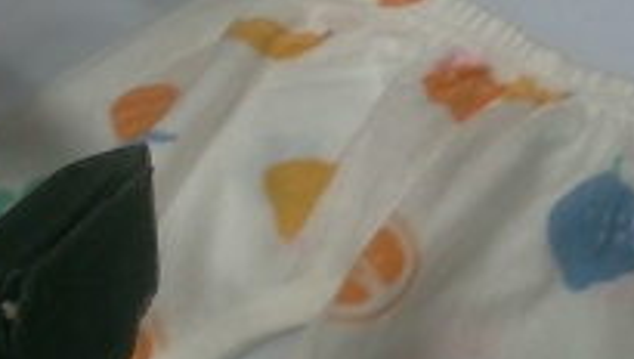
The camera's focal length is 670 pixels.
- Say the depth of the spot at column 10, row 125. [centimeters] No need to be exact. Return JSON.
- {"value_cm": 24}
- What's the range from the camera to the spot at column 17, row 270, in centimeters? No need to be exact. Return JSON.
- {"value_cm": 6}
- which one is more distant the shorts at column 453, row 181 or the spot at column 97, row 261
Return JSON.
- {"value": "shorts at column 453, row 181"}
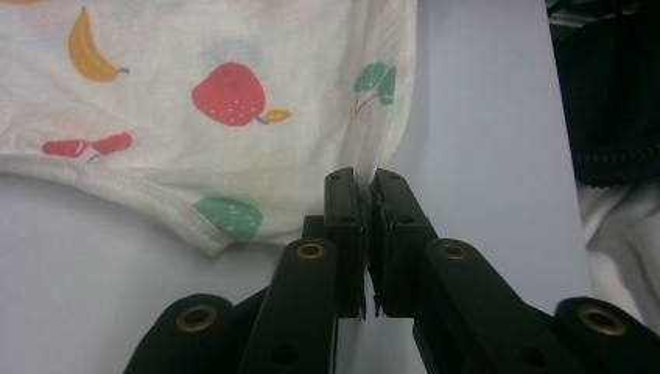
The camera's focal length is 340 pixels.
- Say the depth of the cloth at column 193, row 100. [centimeters] No need to be exact. Return JSON.
- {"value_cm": 14}
- What's the range from the camera to the spot at column 516, row 262, in centimeters? No need to be exact. Return JSON.
- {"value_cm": 12}
- which one is more distant the spot at column 628, row 89 or the spot at column 338, row 114
Return JSON.
- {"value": "spot at column 628, row 89"}
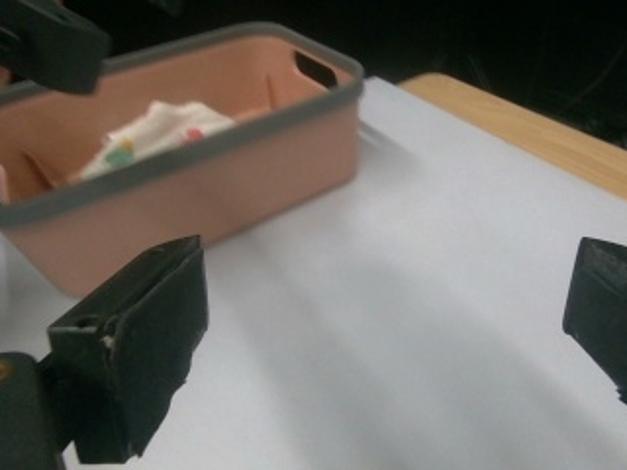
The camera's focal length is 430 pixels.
- Say the depth of the white cloth at column 155, row 134. [centimeters] No need to be exact. Return JSON.
- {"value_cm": 40}
- What's the range from the camera to the spot at column 322, row 318, in centimeters? No need to be exact. Return JSON.
- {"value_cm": 26}
- which one is more distant the spot at column 408, row 429 or the spot at column 439, row 220
Return JSON.
- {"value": "spot at column 439, row 220"}
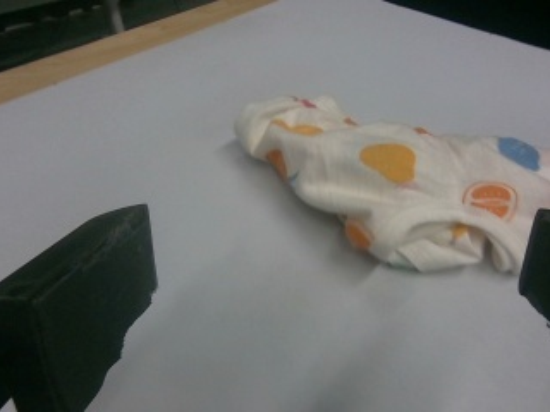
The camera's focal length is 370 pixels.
- Say the depth of the garment at column 403, row 189. [centimeters] No need to be exact. Return JSON.
- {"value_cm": 19}
- What's the range from the camera to the spot at column 21, row 16, in centimeters? No need to be exact. Return JSON.
- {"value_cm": 178}
- which one is more distant the spot at column 440, row 100 or the spot at column 176, row 182
Return JSON.
- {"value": "spot at column 440, row 100"}
